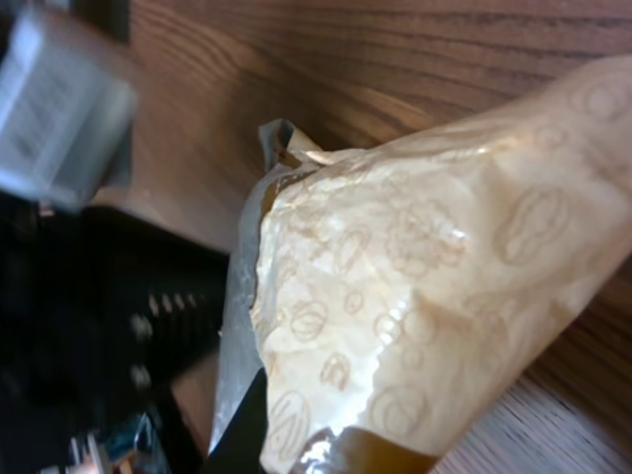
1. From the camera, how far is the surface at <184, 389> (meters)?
About 0.400 m.
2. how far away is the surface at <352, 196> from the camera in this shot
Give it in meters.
About 0.078 m.
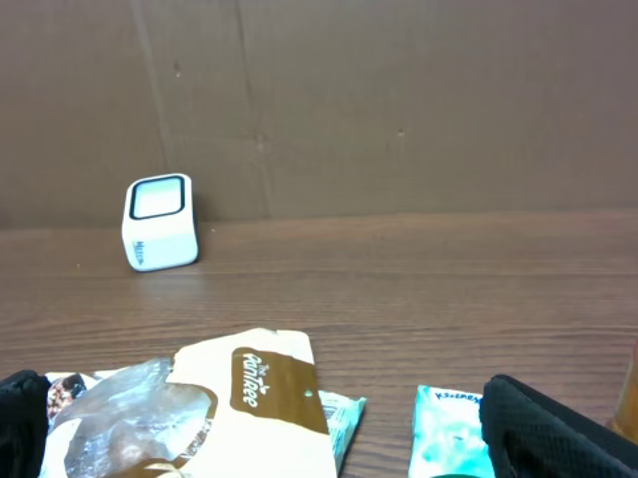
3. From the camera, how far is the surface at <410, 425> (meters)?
About 0.306 m.
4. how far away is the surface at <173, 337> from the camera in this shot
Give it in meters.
About 0.410 m.
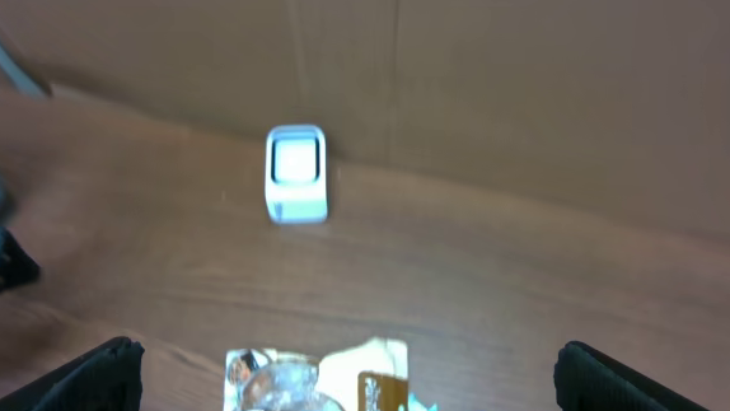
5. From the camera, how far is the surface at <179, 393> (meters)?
About 0.496 m.
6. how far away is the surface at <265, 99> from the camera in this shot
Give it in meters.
About 0.674 m.
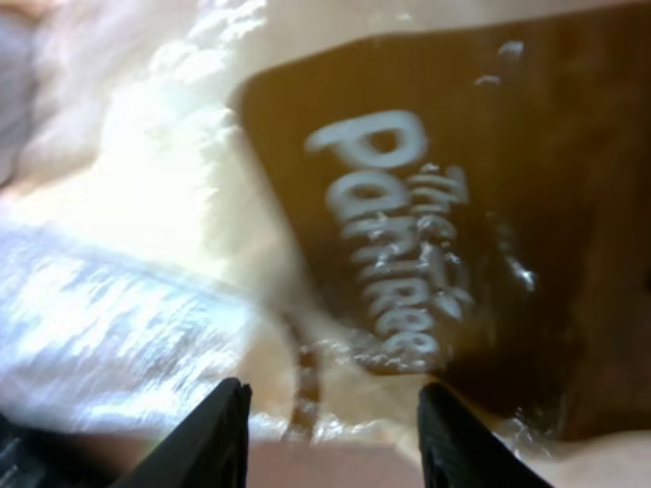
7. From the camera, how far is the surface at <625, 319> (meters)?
About 0.070 m.
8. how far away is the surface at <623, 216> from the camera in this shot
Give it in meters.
About 0.064 m.
